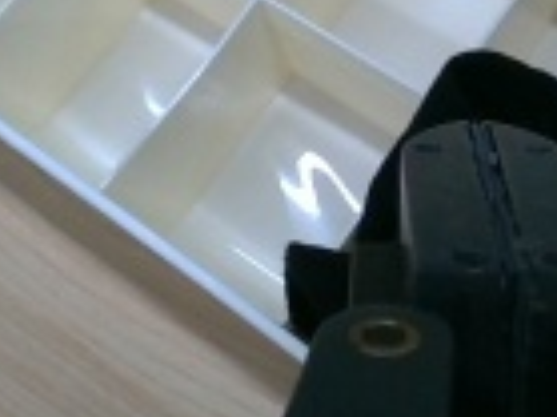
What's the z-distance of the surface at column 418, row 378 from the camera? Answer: 6.5 cm
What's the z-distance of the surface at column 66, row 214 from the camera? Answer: 27.6 cm
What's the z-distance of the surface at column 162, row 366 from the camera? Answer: 25.6 cm
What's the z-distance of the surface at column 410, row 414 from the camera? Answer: 6.2 cm
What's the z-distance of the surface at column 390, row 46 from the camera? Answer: 26.5 cm
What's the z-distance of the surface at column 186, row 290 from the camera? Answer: 26.1 cm
